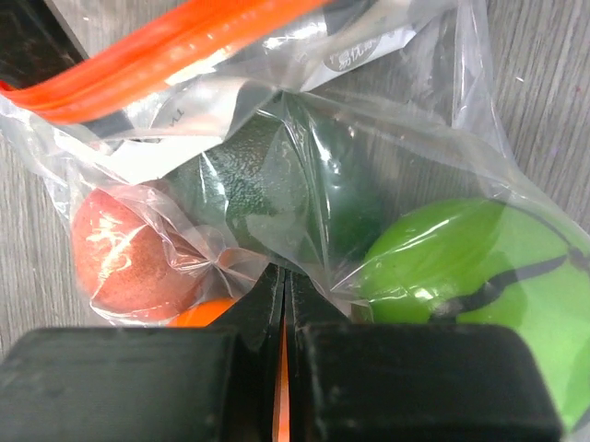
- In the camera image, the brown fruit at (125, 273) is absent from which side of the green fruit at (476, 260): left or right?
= right
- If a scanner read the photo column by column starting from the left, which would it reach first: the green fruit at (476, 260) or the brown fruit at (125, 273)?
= the brown fruit
